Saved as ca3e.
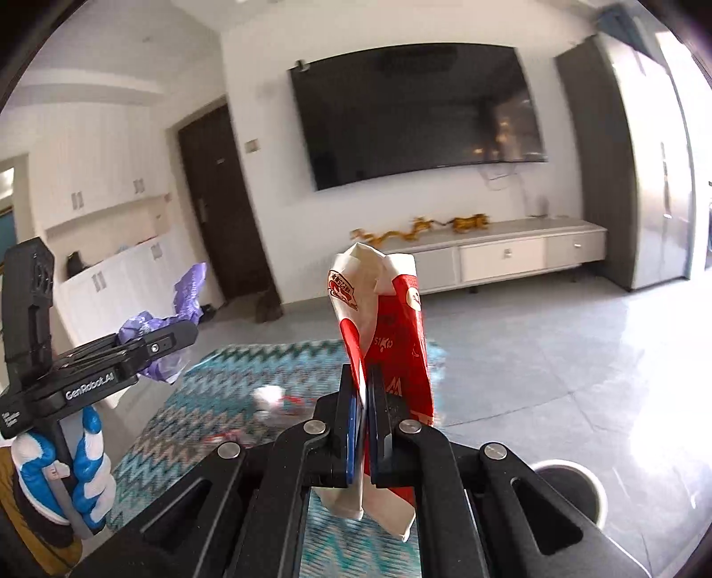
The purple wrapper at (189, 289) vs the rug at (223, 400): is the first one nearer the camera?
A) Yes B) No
A
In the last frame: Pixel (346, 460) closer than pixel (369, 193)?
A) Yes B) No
A
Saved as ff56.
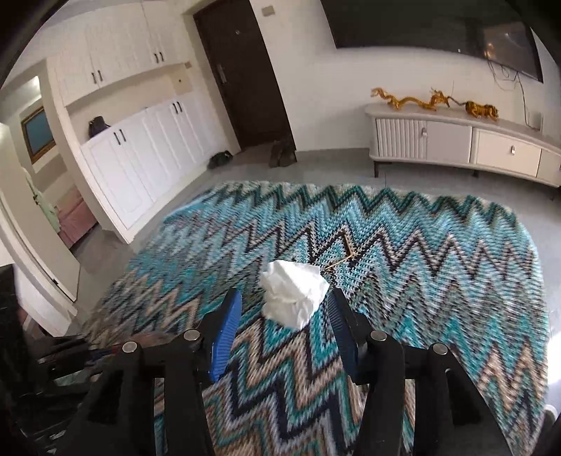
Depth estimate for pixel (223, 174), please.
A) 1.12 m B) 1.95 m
B
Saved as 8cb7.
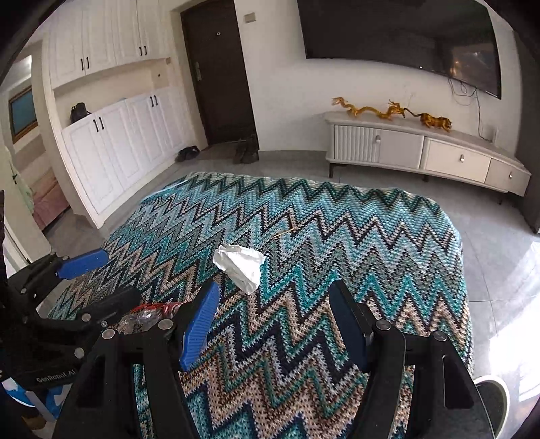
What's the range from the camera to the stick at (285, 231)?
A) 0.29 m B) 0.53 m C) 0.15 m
A
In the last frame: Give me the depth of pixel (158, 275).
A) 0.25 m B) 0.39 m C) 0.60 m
A
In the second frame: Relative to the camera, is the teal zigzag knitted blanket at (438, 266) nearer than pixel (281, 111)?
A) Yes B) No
A
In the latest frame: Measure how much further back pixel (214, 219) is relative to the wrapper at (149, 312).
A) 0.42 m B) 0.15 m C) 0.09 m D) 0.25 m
B
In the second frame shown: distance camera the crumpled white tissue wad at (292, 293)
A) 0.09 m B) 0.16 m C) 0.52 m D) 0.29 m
B
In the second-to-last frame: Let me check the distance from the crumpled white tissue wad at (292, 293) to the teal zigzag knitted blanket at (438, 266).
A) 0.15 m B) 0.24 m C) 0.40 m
A
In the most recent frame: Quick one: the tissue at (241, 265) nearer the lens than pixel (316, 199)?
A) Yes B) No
A
